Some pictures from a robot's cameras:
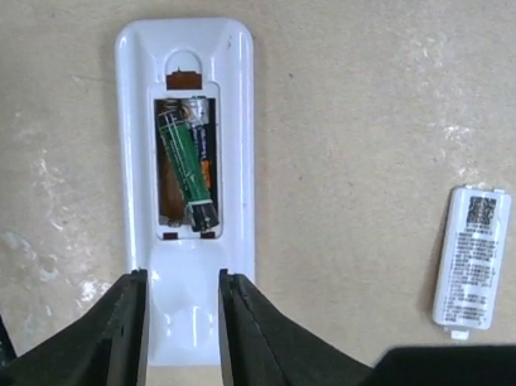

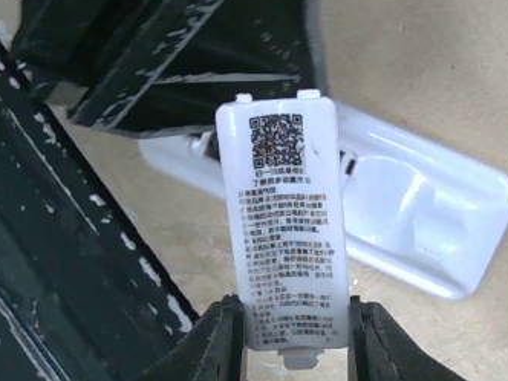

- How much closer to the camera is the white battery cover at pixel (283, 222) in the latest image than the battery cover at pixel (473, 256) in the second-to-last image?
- 8.1 cm
